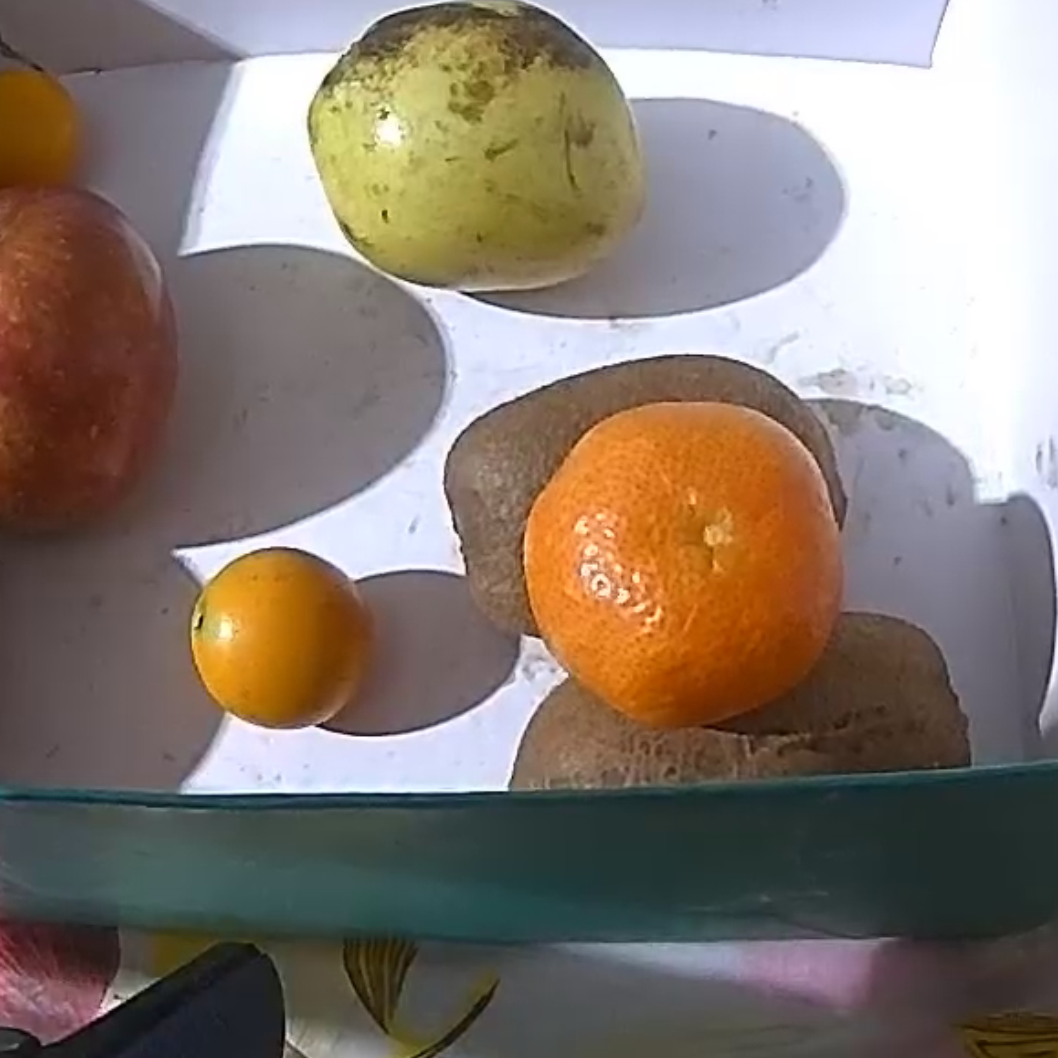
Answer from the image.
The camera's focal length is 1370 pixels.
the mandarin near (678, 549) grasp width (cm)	4.3
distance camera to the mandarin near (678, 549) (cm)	17.9
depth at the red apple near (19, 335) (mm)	198
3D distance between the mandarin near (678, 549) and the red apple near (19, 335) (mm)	117
